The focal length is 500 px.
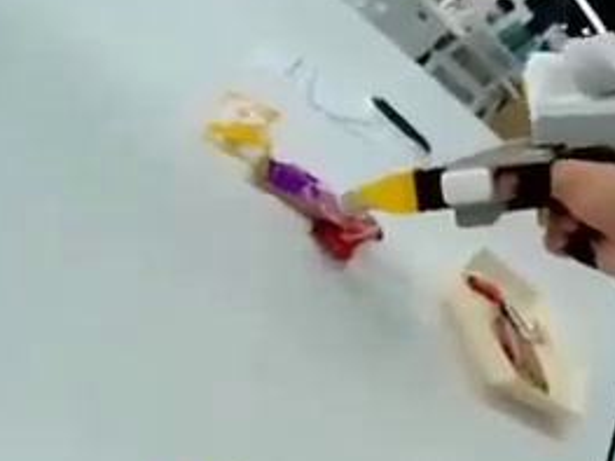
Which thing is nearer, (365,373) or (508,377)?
(365,373)

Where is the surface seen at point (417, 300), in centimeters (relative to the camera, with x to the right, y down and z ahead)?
(9.8, 6.3, 43.4)

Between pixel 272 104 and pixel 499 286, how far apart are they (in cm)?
32.7

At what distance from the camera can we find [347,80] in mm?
698

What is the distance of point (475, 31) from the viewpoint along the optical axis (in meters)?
3.003

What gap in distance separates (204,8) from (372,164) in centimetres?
27.4

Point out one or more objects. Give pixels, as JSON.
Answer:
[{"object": "container", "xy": [513, 345]}]

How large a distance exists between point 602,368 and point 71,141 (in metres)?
0.748

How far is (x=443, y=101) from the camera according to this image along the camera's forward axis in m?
1.073

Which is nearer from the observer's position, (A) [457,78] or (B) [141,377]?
(B) [141,377]

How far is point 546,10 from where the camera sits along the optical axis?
11.444 feet

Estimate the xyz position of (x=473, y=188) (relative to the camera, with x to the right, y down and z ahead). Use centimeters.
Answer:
(10.4, -2.7, 29.9)

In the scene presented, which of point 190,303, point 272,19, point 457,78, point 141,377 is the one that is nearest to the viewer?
point 141,377

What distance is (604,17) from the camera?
4.583 metres

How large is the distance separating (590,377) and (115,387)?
2.053 feet

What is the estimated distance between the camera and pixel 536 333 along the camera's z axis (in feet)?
1.776

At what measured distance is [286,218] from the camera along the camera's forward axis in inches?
15.18

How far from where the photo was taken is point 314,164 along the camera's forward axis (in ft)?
1.551
